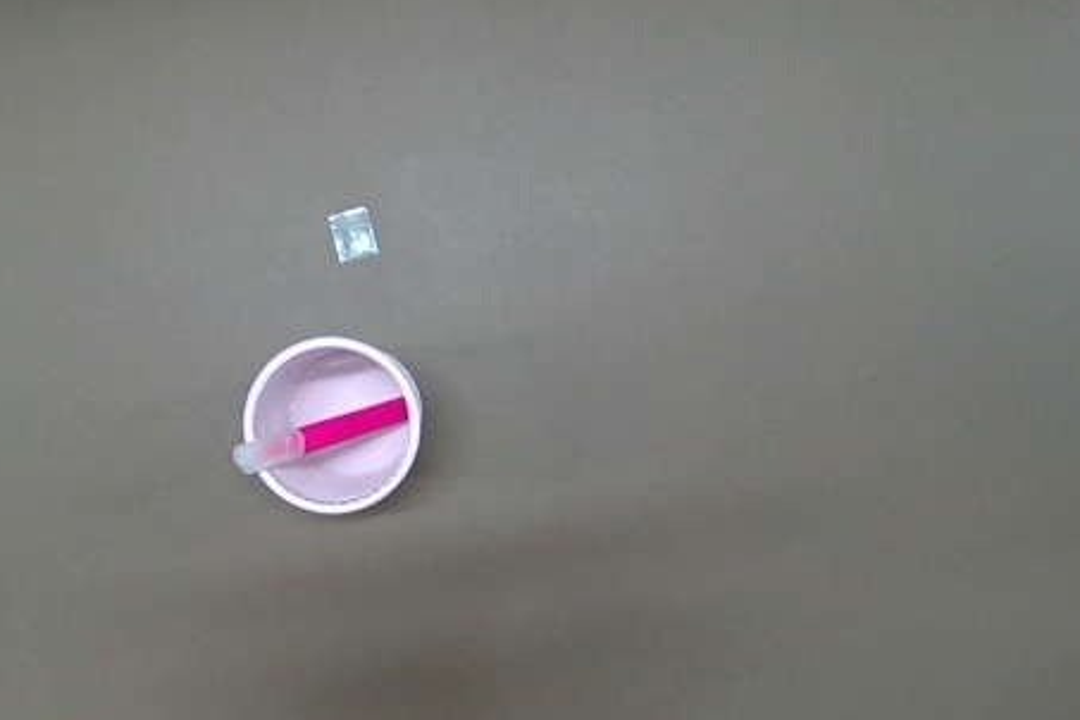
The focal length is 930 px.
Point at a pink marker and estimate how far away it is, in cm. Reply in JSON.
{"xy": [311, 437], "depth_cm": 52.8}
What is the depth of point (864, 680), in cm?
57.6
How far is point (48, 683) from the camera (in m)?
0.60
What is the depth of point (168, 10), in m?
0.56
